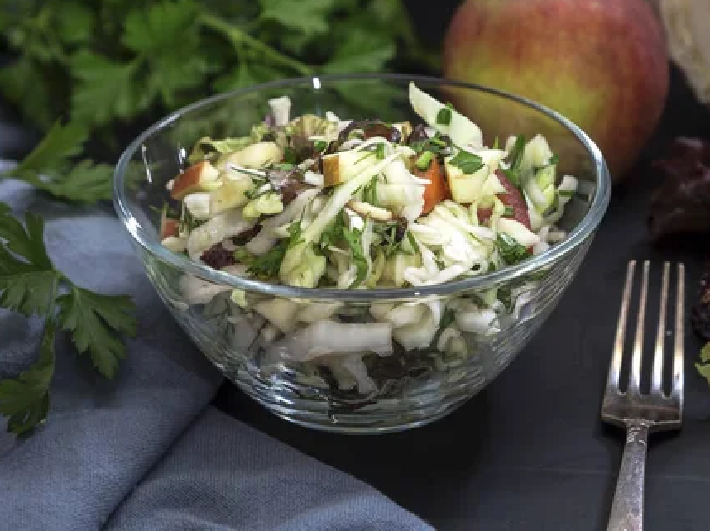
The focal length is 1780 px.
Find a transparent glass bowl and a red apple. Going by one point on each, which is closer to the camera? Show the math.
Transparent glass bowl: at (393, 373), depth ≈ 49.2 cm
Red apple: at (561, 57), depth ≈ 63.5 cm
Compare the depths: 49.2 < 63.5
Answer: transparent glass bowl
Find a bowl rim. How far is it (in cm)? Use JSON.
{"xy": [381, 291], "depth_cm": 46.5}
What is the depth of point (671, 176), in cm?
61.9
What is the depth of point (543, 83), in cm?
63.8
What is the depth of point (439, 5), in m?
0.834
